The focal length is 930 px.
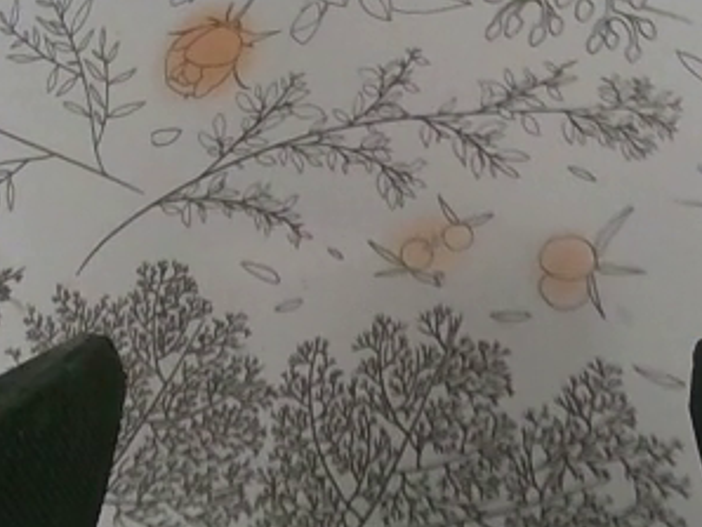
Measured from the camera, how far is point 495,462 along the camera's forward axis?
0.588 ft

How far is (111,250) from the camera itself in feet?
0.676

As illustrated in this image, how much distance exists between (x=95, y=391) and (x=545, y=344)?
87 mm

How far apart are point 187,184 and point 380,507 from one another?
81mm

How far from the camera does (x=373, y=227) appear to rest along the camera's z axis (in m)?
0.194

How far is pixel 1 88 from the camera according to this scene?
221 mm

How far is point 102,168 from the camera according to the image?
0.690 feet

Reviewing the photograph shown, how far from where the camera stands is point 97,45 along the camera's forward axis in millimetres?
217

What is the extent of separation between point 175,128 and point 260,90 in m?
0.021

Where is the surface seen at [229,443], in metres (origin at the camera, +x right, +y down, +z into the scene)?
(-0.025, 0.037, 0.191)

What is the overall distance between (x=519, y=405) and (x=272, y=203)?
0.067 meters

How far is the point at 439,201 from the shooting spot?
192mm

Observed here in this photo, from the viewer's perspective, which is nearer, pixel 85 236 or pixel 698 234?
pixel 698 234

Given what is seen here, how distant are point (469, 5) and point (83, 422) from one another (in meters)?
0.120

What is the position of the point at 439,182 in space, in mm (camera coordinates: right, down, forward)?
(19, -17, 192)

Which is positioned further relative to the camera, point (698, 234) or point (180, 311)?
point (180, 311)

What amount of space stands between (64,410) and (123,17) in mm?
118

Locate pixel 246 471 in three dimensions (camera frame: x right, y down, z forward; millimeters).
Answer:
(-21, 42, 190)

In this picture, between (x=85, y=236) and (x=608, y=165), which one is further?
(x=85, y=236)

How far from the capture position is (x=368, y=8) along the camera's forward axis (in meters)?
0.204

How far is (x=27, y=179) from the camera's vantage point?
214 mm
